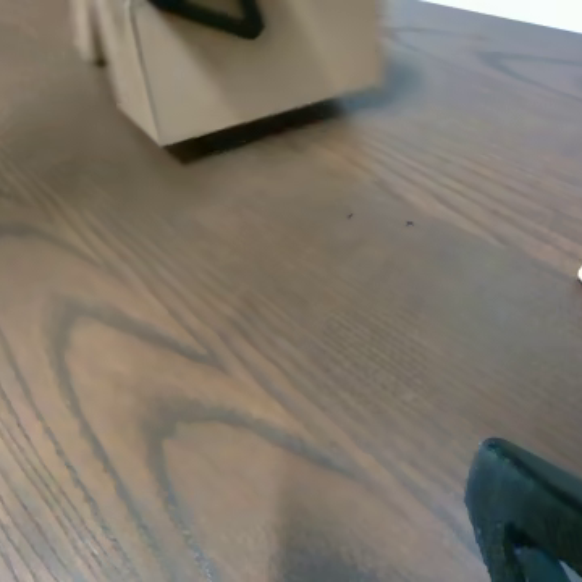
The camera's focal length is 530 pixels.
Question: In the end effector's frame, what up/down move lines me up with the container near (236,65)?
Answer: Up: 2.4 in.

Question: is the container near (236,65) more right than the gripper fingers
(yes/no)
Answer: Yes.

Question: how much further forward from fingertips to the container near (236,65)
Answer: 12.5 in.

